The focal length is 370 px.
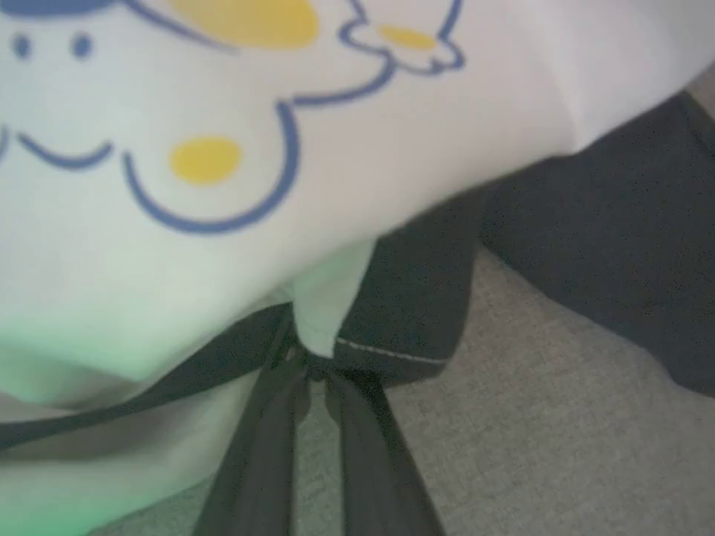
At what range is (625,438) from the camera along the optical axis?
0.118 meters

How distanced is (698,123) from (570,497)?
0.125 metres

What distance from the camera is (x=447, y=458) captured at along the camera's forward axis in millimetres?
107

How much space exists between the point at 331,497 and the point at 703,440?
12.4 cm

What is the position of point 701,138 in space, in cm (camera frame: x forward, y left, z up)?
(11.9, -11.1, 4.2)

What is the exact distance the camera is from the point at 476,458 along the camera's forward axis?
10.8cm

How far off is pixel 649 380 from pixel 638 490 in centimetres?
3.5

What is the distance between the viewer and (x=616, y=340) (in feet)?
0.386

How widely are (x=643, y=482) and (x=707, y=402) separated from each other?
35 millimetres

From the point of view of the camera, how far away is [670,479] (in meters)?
0.121

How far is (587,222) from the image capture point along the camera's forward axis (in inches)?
4.30

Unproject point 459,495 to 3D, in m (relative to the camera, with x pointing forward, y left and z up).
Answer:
(0.107, -0.029, -0.065)

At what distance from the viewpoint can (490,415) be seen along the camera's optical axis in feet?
0.359

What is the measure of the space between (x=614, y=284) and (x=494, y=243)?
0.127 ft

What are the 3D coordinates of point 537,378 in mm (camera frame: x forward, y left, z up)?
(112, -53, -33)

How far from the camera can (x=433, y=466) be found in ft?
0.347

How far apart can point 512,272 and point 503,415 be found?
4.2cm

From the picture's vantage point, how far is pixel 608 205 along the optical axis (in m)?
0.110
